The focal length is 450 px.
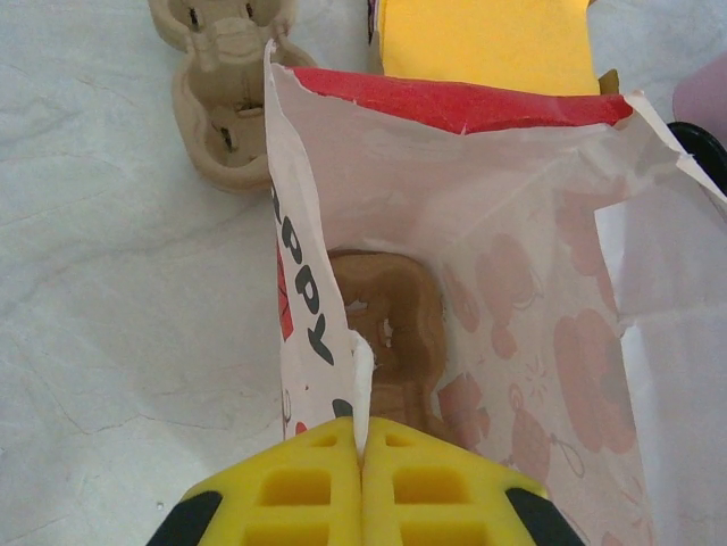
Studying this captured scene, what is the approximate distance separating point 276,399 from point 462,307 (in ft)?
0.49

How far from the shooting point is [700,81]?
450mm

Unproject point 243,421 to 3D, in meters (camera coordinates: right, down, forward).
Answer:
(-0.081, 0.105, 0.317)

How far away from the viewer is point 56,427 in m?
0.29

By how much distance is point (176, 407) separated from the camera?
310 millimetres

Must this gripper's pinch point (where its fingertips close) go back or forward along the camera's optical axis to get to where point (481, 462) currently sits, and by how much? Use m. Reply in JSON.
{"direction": "back", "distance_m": 0.022}

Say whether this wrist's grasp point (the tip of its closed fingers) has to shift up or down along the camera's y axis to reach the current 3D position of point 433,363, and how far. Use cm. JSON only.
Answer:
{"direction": "down", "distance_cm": 2.5}

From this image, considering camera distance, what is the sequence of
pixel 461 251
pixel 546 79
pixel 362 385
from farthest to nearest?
pixel 546 79 > pixel 461 251 > pixel 362 385

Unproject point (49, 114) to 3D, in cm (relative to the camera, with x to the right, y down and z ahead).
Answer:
(-23.4, -12.2, 33.5)

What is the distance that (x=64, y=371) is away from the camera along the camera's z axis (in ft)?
0.98

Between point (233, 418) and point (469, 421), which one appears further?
point (233, 418)

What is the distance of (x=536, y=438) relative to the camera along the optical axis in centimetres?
22.5

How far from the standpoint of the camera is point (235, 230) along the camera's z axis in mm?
346

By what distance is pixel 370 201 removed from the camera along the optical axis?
0.25 meters

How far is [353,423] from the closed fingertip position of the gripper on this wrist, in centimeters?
1.6

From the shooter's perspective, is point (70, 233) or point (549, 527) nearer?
point (549, 527)

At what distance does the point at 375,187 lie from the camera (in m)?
0.23

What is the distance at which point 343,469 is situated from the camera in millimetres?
69

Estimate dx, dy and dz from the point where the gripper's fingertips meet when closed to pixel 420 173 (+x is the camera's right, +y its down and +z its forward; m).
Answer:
(0.030, -0.084, 0.124)

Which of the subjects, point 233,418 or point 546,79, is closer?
point 233,418

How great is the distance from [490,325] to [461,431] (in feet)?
0.28

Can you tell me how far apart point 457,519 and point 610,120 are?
14.4cm

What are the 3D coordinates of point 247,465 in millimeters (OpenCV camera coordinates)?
(-17, 30, 70)

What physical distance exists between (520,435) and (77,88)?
0.40 metres

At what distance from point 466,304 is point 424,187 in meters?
0.09

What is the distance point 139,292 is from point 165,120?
14.0 centimetres

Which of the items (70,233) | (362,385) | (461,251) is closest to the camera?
(362,385)
